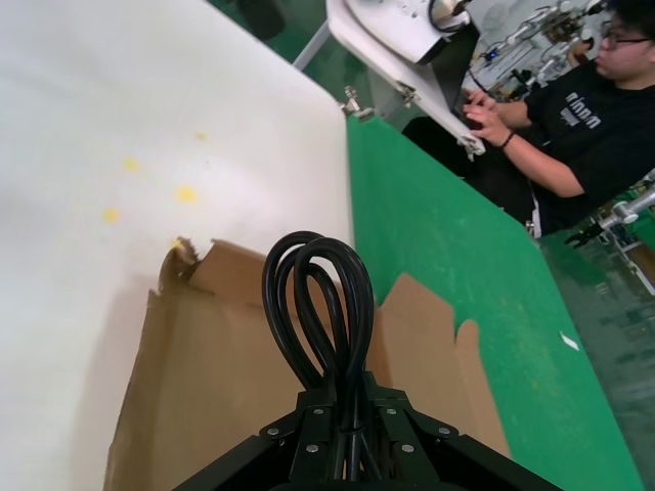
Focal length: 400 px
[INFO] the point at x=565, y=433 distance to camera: 0.589 m
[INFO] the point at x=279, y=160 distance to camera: 0.526 m
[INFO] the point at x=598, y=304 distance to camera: 3.861 m
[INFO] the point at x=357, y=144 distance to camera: 0.670 m
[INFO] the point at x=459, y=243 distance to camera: 0.711 m
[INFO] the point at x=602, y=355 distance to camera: 3.269 m
